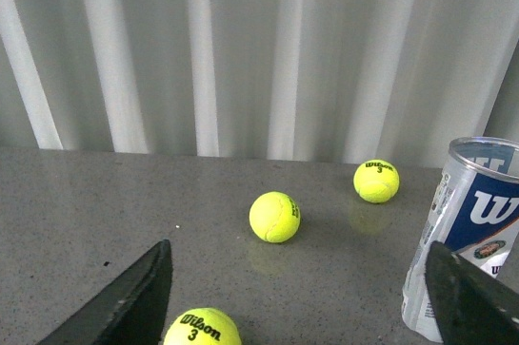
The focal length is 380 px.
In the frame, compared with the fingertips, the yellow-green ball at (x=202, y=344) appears lower.
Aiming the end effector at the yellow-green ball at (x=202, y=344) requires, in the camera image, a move down.
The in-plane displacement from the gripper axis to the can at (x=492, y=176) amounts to 165 millimeters to the right and 72 millimeters down.
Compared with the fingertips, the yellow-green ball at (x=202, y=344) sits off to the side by 56 millimeters to the left.
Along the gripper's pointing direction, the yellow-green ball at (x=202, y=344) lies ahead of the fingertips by 122 millimeters.
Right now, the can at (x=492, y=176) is 246 millimeters from the gripper tips.
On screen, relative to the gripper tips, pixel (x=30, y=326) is lower.
